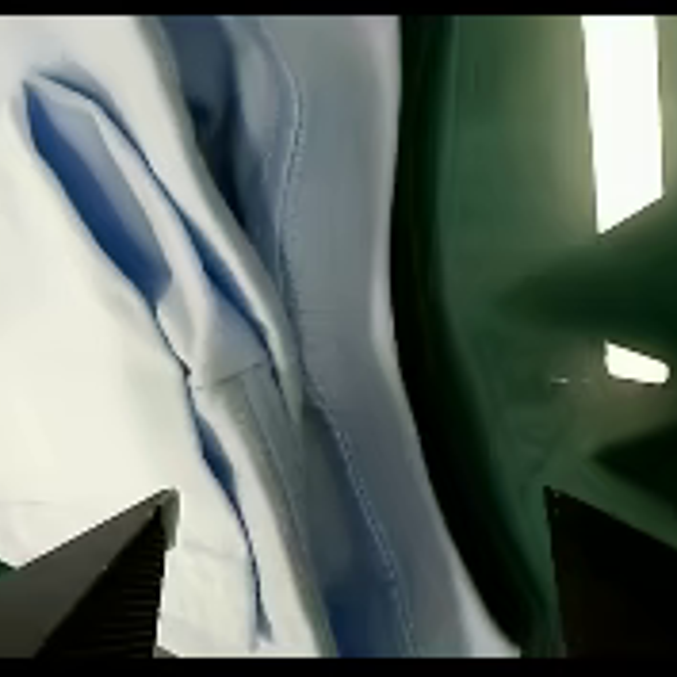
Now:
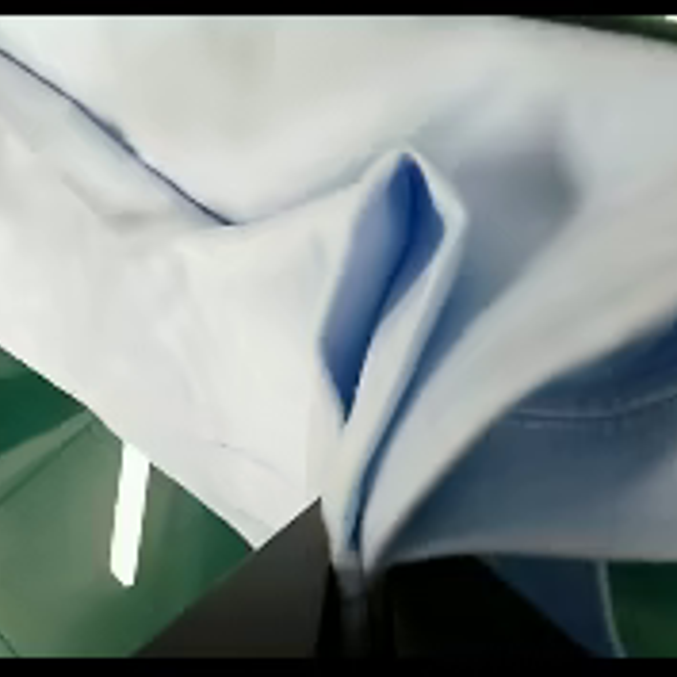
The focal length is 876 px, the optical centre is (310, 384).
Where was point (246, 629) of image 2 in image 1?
on the gripper
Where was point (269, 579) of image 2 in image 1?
on the gripper
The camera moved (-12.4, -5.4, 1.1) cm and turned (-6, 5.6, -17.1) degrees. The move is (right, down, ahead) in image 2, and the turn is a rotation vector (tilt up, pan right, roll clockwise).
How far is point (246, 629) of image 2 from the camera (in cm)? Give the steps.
Match in image 1: it moves with the camera, so can't triangulate
Depth ≈ 11.0 cm
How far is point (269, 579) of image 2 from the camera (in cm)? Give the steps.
Match in image 1: it moves with the camera, so can't triangulate
Depth ≈ 12.5 cm
